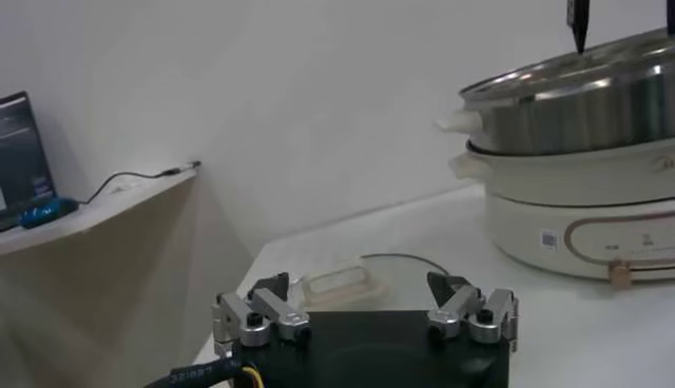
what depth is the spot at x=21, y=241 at Relative to the camera, the spot at x=21, y=241 sits at a depth of 18.2 inches.
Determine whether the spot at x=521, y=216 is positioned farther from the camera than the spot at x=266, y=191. no
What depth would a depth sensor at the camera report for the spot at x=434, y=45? The camera is separated from the spot at x=434, y=45 by 27.0 inches.
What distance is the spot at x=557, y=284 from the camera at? The depth of the spot at x=557, y=284 is 15.0 inches.
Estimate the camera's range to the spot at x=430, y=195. The depth of the spot at x=430, y=195 is 30.2 inches.
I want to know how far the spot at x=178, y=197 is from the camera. From where the picture was taken, the spot at x=178, y=197 is about 31.1 inches away.
